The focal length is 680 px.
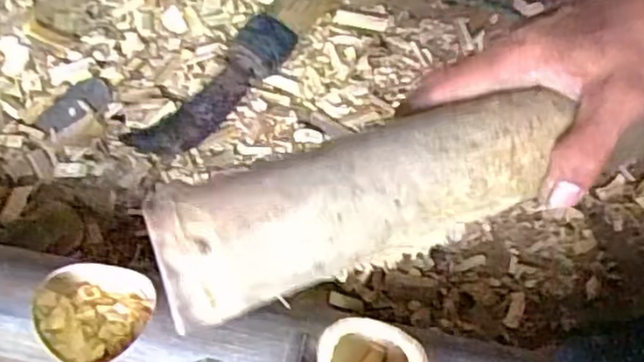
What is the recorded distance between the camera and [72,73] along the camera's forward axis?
24.65 inches

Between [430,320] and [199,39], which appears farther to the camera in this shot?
[199,39]

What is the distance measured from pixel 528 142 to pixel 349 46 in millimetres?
351

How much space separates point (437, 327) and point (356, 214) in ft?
0.72

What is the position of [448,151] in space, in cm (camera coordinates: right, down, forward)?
(6.2, -1.4, 33.1)

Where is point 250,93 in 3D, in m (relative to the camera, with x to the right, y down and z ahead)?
(-0.066, -0.081, 0.626)

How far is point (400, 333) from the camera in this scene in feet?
1.45

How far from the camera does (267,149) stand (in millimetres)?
600

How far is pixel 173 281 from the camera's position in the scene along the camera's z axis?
0.970 ft

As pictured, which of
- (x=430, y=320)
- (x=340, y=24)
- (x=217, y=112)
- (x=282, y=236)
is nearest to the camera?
(x=282, y=236)

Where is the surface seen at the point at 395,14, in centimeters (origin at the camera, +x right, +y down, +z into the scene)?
(7.5, -17.0, 69.4)

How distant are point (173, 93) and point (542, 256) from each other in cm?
35.6

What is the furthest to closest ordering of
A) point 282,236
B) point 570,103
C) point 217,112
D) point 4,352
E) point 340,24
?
point 340,24
point 217,112
point 4,352
point 570,103
point 282,236

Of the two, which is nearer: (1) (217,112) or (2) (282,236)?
(2) (282,236)

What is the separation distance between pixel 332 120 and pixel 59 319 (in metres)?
0.29

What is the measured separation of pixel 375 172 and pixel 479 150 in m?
0.06

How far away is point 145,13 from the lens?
676mm

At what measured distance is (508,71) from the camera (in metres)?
0.35

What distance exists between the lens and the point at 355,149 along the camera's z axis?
1.091 ft

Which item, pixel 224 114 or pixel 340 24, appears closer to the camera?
pixel 224 114

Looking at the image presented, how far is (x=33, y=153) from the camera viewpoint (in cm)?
58.0

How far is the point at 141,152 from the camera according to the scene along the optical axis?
23.22 inches
